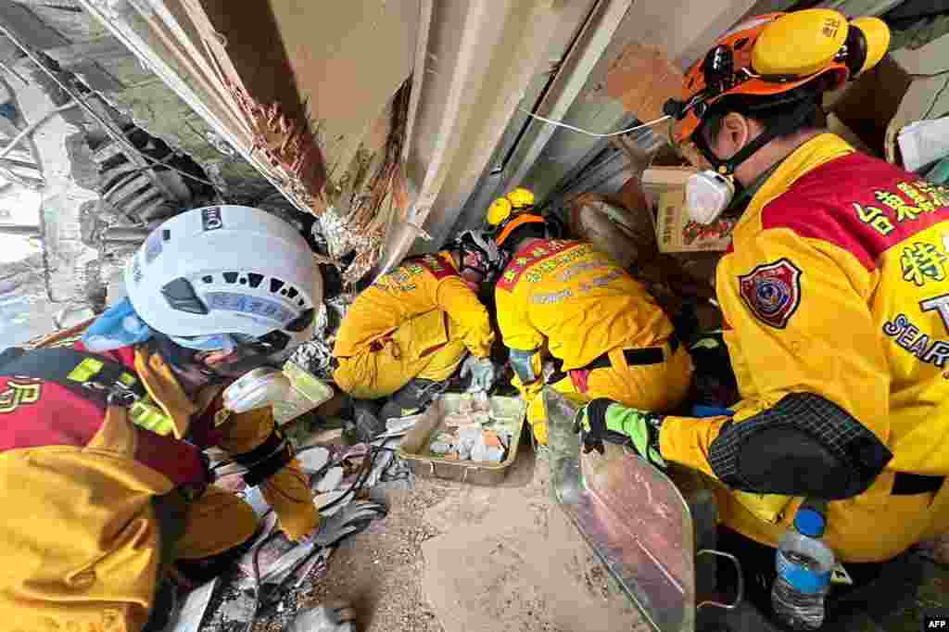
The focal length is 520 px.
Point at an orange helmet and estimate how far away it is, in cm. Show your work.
Location: (778, 62)
Endpoints: (665, 104), (885, 26)
Span in pixels = √((885 - 665)² + (104 - 26)²) = 233 px
Physical span ≈ 30.4 cm
Distance from the camera = focal length × physical span / span in pixels = 520 × 30.4 / 233 = 67.8 cm
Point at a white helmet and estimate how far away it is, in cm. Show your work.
Location: (226, 277)
Endpoints: (125, 268), (321, 286)
Span in pixels = √((321 - 125)² + (286 - 268)²) = 197 px
Physical span ≈ 27.0 cm
Distance from the camera = focal length × physical span / span in pixels = 520 × 27.0 / 197 = 71.3 cm
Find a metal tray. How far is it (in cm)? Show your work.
Location: (460, 468)
Endpoints: (398, 453), (523, 432)
Span in pixels = √((523 - 398)² + (453 - 432)²) = 127 px
Physical span ≈ 34.0 cm
Distance from the camera = focal length × physical span / span in pixels = 520 × 34.0 / 127 = 139.2 cm
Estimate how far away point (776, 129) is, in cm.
70.9
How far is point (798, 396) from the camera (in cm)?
59.4
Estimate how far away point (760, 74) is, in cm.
69.5
